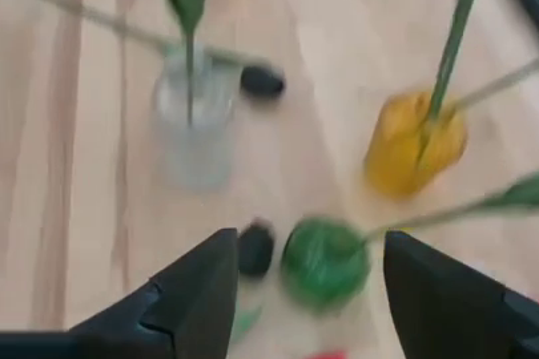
Q: Toward the yellow vase located at 413,141: must the green vase located at 324,261 shift left or right in the frame?
A: right
Q: The green vase located at 324,261 stays where it is. Does the yellow vase located at 413,141 need to move up or down in the image to get there?
A: down
Q: Does a 9 cm forward stroke of the gripper carry the fingertips past the yellow vase located at 413,141?
A: no
Q: Say the robot moves its gripper 22 cm forward in the direction it's pointing. Would the fingertips end up short of where they'd be level with the green vase located at 324,261?
A: no
